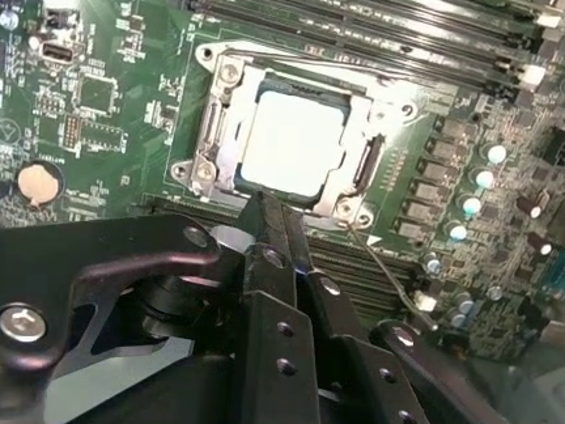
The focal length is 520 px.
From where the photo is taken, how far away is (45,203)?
0.256 m

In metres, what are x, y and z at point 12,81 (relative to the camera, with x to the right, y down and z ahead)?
(-0.126, -0.061, 0.235)

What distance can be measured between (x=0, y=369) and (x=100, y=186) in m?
0.206

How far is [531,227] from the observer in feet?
0.897

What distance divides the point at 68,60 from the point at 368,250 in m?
0.169

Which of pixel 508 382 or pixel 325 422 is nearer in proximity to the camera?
pixel 325 422

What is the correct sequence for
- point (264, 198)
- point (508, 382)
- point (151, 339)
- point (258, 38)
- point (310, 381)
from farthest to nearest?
point (508, 382), point (258, 38), point (264, 198), point (151, 339), point (310, 381)

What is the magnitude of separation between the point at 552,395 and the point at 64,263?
0.235 meters

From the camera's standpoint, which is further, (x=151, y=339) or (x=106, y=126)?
(x=106, y=126)

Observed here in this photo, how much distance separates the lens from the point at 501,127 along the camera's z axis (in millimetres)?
254

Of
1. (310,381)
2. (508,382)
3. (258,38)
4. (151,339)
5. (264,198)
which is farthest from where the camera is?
(508,382)

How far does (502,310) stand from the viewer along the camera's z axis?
29.2 centimetres

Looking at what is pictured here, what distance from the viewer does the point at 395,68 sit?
0.240 m

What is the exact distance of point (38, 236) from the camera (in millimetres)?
83

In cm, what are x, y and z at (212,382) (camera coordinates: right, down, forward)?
(-1.1, 2.7, 8.0)

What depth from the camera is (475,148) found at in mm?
257

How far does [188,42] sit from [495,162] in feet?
0.495

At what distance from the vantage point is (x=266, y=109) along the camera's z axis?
0.237 metres

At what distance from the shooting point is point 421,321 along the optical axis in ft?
0.892

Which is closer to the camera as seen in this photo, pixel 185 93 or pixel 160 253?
pixel 160 253

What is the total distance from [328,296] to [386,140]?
0.479ft

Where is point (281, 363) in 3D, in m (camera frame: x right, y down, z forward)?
(0.000, 0.024, 0.082)

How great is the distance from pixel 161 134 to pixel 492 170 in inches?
6.31
